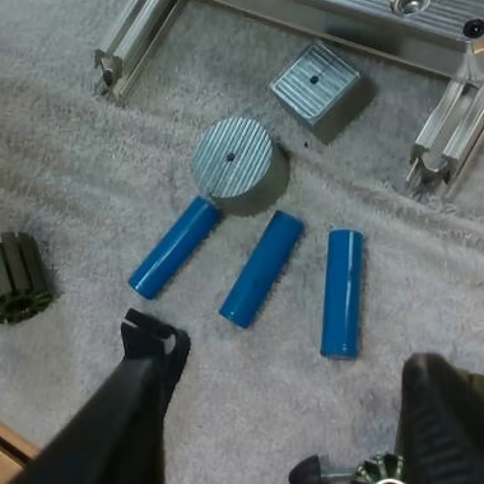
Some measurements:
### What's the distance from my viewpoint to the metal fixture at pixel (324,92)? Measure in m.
Approximately 0.422 m.

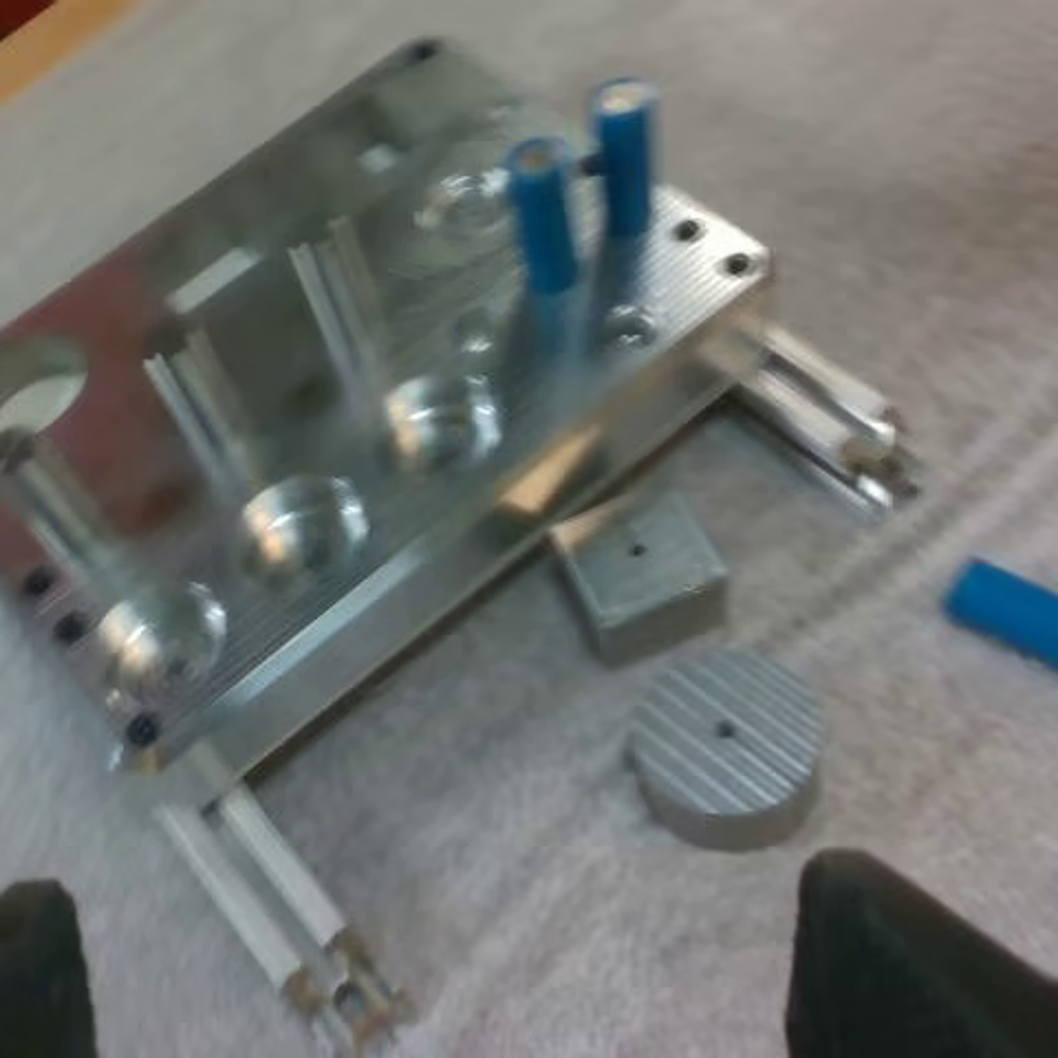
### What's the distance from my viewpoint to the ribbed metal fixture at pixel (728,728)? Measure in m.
Approximately 0.363 m.

